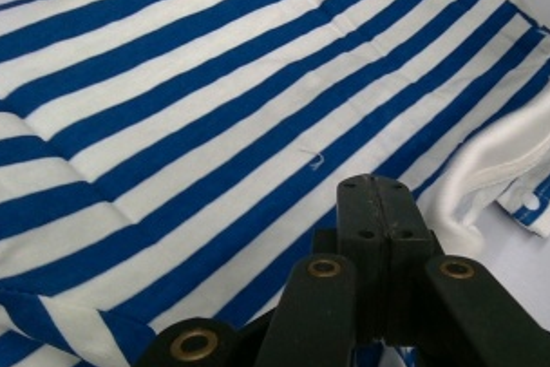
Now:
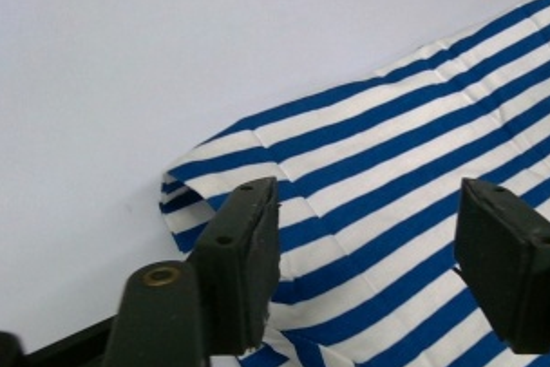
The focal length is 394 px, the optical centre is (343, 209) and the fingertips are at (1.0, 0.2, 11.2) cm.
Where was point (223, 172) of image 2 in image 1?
out of view
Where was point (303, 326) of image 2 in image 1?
[7, 274]
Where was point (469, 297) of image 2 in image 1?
[259, 215]
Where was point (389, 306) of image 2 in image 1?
[152, 235]
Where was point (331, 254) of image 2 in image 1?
[55, 179]
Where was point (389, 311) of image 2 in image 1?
[152, 241]
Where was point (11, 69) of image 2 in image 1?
out of view
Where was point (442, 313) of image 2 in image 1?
[224, 238]
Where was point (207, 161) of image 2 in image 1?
out of view
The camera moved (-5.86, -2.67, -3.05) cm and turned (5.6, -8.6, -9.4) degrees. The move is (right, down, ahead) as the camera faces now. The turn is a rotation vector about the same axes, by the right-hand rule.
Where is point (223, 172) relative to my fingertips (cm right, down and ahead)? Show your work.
In image 1: out of view, so can't triangulate
Depth by eye ≈ 16.3 cm
Right of the camera = (x − centre x) × depth ÷ focal length = (223 − 343) × 16.3 ÷ 394 = -5.0 cm
Down from the camera = (y − centre y) × depth ÷ focal length = (172 − 209) × 16.3 ÷ 394 = -1.5 cm
Offset = (right, down, depth) − fingertips = (-5.0, -1.5, 16.3) − (1.0, 0.2, 11.2) = (-6.0, -1.7, 5.1) cm
Between the fingers? no
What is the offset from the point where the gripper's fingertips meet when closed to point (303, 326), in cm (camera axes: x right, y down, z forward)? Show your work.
In image 1: (7, 274)
Lens distortion: small
With the camera's turn undone = (7, 274) rotated by (-5.6, 8.6, 9.4) degrees = (86, 259)
Parallax in x = 86 − 303 = -217 px
Pixels from centre = 86 − 343 = -257 px
Depth = (focal length × move right − pixels from centre × move ahead) ÷ parallax = (394 × (-5.86) − (-257) × (-3.05)) ÷ (-217) = (-2308.84 − 783.85) ÷ (-217) = -3092.69 ÷ (-217) = 14.3 cm
Right of the camera = (x − centre x) × depth ÷ focal length = (303 − 343) × 14.3 ÷ 394 = -1.5 cm
Down from the camera = (y − centre y) × depth ÷ focal length = (326 − 209) × 14.3 ÷ 394 = 4.2 cm
Offset = (right, down, depth) − fingertips = (-1.5, 4.2, 14.3) − (1.0, 0.2, 11.2) = (-2.5, 4.0, 3.1) cm
Between the fingers? no
